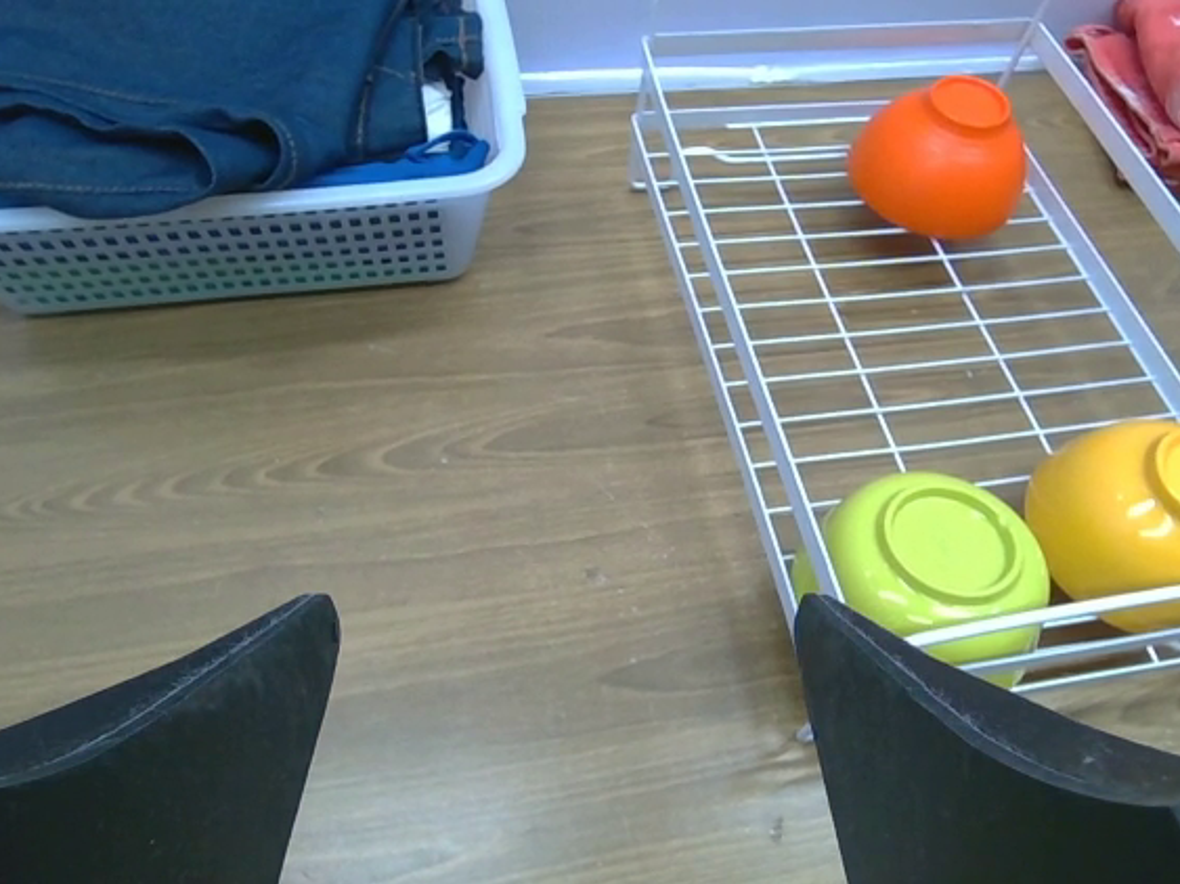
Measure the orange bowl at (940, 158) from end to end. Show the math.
Real size ~ 9.4 cm
Opposite edges: (910, 95), (971, 237)
Size in pixels = sqrt((971 - 910)**2 + (237 - 95)**2) = 155 px
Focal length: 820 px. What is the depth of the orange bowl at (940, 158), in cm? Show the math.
Distance = focal length * real size / size in pixels = 820 * 9.4 / 155 = 49.7 cm
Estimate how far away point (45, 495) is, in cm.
43.6
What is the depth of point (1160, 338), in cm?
54.2
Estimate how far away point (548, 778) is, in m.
0.38
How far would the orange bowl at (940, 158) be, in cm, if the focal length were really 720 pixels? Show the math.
Distance = focal length * real size / size in pixels = 720 * 9.4 / 155 = 43.7 cm
